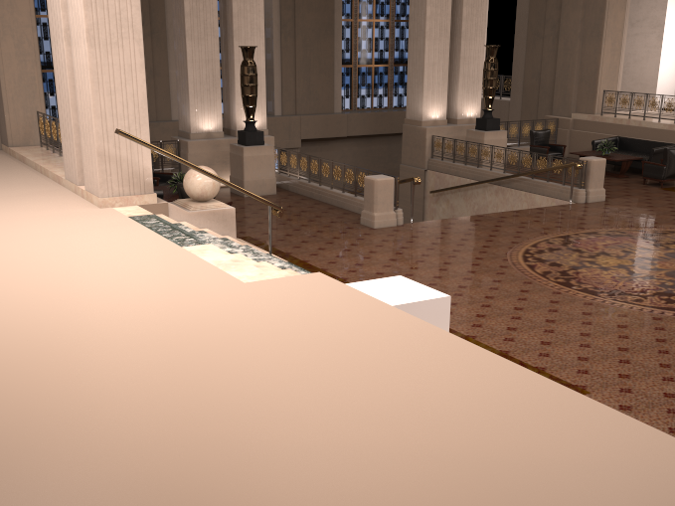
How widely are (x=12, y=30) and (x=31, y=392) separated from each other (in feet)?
38.9

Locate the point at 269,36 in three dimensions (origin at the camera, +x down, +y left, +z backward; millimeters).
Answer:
(-6223, 1958, -26377)

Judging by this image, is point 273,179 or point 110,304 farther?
point 273,179

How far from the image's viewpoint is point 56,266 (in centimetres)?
833

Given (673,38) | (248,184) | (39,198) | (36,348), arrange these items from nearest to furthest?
(36,348) → (39,198) → (248,184) → (673,38)

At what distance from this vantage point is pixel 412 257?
41.9 ft

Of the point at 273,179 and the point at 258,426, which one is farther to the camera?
the point at 273,179

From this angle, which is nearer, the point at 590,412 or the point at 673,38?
the point at 590,412

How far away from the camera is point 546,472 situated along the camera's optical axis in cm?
436

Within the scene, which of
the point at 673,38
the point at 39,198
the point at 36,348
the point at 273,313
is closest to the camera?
the point at 36,348

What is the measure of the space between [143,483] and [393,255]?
29.1ft

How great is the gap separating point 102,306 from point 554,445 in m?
3.98

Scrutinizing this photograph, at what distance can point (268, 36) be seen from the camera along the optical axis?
26.4 meters

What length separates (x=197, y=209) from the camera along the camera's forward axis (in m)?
11.9

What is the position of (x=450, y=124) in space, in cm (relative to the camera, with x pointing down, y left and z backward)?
(-306, -274, -2166)

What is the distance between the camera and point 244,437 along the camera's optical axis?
187 inches

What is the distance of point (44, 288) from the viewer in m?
7.61

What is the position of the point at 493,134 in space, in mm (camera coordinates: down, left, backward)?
(-2647, -3538, -20306)

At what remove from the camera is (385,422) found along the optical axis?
195 inches

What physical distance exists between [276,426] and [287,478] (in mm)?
618

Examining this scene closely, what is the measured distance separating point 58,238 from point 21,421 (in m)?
4.86

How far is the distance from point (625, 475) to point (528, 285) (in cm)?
712

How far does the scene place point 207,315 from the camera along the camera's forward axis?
6887mm
